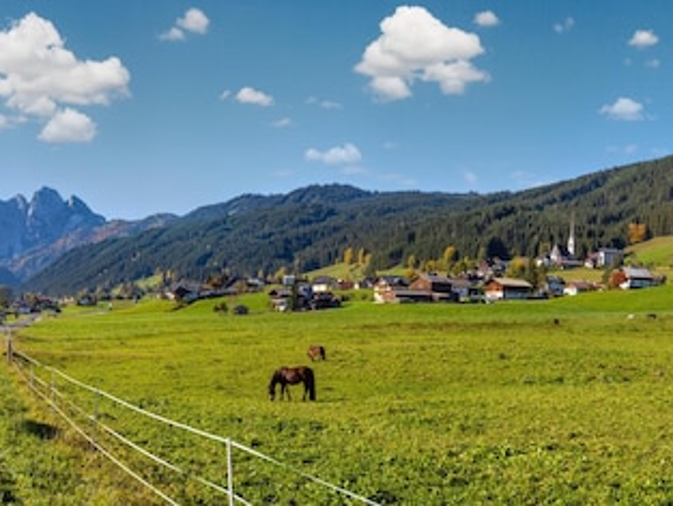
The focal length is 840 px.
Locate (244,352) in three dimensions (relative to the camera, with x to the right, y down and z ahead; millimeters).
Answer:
(-8226, 8753, 73301)

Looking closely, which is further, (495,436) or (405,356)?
(405,356)

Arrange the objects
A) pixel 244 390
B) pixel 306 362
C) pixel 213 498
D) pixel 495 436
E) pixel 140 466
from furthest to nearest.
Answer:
pixel 306 362, pixel 244 390, pixel 495 436, pixel 140 466, pixel 213 498

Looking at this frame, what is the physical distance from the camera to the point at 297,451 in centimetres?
2412

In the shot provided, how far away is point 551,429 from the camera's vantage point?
2901 centimetres

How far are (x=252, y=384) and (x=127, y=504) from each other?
104 ft

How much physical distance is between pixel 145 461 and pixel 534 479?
9963 mm

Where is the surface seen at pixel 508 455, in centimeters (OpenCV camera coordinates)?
(466, 554, 2339)

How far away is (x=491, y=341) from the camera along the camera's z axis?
261 ft

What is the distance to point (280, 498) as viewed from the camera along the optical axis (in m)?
18.0

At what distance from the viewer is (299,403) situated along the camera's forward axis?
38.3 m

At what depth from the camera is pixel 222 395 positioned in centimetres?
4177

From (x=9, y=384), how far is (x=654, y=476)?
32789mm

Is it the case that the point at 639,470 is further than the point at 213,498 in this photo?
Yes

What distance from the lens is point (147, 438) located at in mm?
25916

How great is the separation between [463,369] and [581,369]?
7016mm

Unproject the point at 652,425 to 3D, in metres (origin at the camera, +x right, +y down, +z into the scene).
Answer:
(10.85, 5.96, 30.04)

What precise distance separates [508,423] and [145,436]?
1311 centimetres

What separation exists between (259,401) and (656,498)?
77.2 feet

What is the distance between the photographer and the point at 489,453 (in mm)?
23562

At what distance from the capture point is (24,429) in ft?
85.6

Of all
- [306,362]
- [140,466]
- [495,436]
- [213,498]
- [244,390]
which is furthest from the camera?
[306,362]

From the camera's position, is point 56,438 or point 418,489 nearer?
point 418,489
